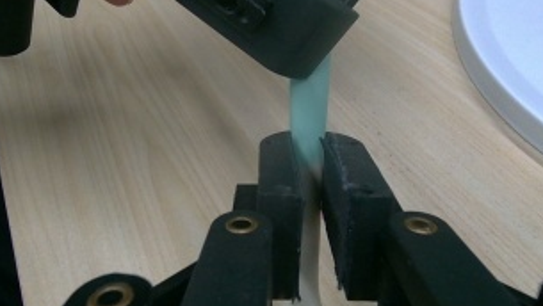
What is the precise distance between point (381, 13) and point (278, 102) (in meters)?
0.079

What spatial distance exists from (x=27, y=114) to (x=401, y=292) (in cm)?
20.4

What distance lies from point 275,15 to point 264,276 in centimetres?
4.9

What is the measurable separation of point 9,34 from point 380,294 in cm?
17.6

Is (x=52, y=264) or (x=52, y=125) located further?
(x=52, y=125)

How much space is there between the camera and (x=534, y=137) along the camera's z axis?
148 millimetres

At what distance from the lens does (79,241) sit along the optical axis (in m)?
0.157

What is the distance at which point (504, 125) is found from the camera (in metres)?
0.158

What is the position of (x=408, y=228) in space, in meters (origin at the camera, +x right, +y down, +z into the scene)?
(0.024, 0.013, 0.068)

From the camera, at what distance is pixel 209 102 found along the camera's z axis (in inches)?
7.37

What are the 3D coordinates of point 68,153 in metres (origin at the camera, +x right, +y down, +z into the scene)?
(-0.096, 0.000, 0.182)

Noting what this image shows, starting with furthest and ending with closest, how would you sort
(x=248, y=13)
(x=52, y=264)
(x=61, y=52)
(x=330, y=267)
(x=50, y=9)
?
(x=50, y=9) → (x=61, y=52) → (x=52, y=264) → (x=330, y=267) → (x=248, y=13)

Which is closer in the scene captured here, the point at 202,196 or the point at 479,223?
the point at 479,223

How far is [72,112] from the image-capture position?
0.197m

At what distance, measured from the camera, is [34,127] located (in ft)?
0.639

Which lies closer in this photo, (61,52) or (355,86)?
(355,86)

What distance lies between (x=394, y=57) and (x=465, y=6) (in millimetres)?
41

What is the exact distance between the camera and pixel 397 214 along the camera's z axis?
7.2 cm

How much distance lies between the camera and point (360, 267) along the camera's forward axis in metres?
0.076

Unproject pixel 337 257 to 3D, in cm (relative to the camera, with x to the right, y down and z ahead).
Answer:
(1.4, 2.1, 8.1)

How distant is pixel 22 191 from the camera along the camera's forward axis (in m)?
0.174

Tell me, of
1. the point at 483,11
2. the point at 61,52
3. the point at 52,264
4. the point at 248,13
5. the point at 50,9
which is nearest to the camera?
the point at 248,13

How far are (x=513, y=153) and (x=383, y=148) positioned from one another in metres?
0.050
